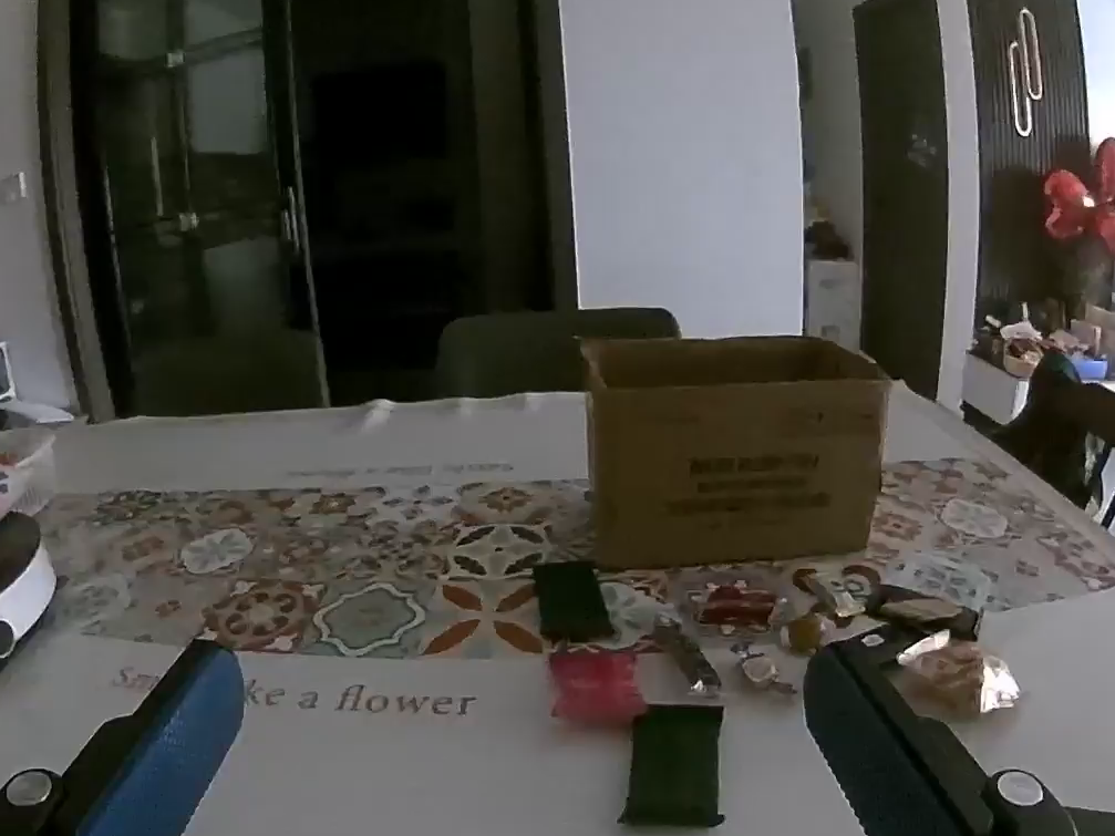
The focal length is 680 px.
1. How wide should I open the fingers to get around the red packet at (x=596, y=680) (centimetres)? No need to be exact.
Approximately 5 centimetres.
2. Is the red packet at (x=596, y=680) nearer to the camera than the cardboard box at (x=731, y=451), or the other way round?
The red packet.
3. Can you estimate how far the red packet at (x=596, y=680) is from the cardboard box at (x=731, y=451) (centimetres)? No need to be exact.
Approximately 20 centimetres.
